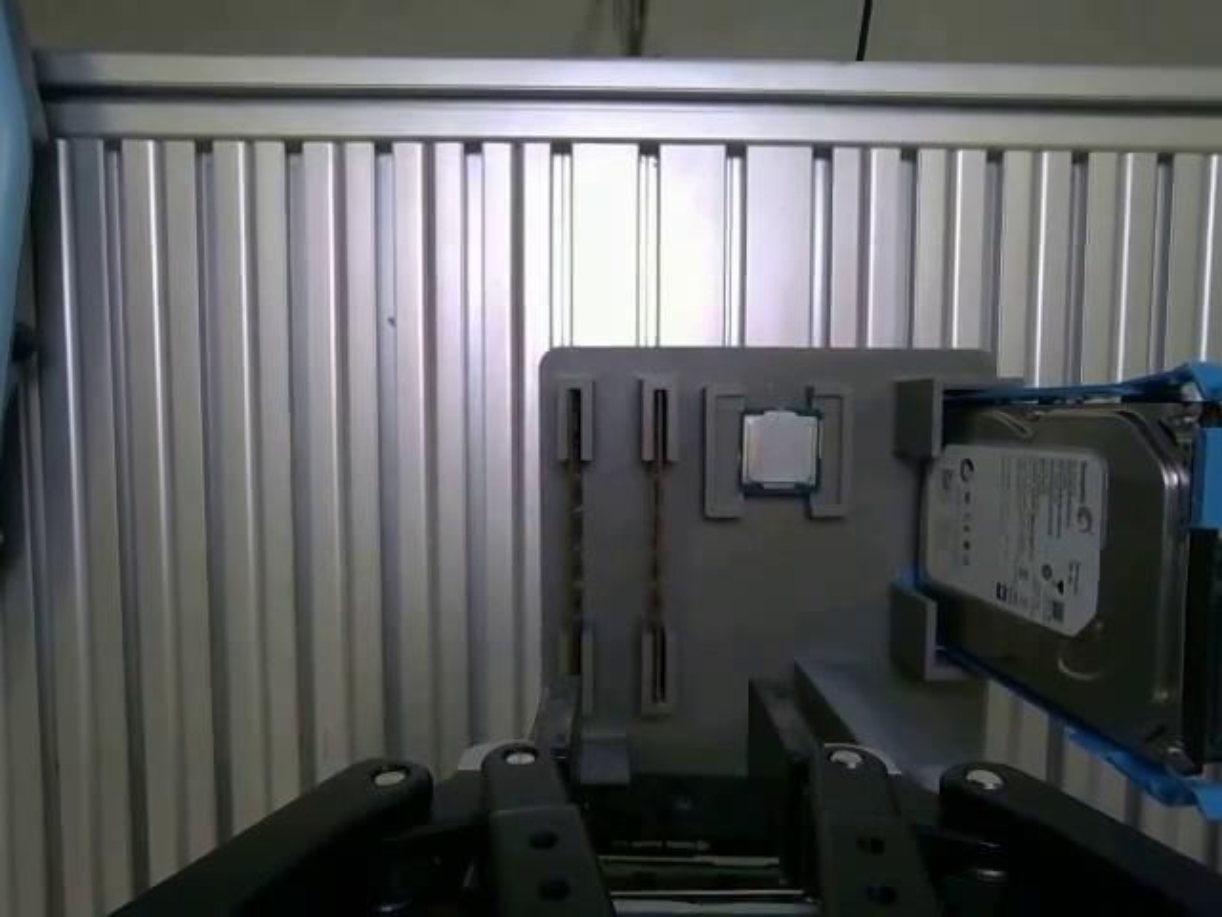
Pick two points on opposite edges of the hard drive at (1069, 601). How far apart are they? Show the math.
Real span: about 10.0 cm
Endpoints: (1069, 404), (1069, 719)
Span in pixels = 719 - 404 = 315 px
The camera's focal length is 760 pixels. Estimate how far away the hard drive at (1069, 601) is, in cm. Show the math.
Depth = focal length * real span / span in pixels = 760 * 10.0 / 315 = 24.1 cm
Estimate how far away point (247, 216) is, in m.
0.335
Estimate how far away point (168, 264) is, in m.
0.336
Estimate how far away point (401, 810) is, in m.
0.098
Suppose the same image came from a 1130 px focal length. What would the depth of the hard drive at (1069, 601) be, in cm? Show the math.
Depth = focal length * real span / span in pixels = 1130 * 10.0 / 315 = 35.9 cm
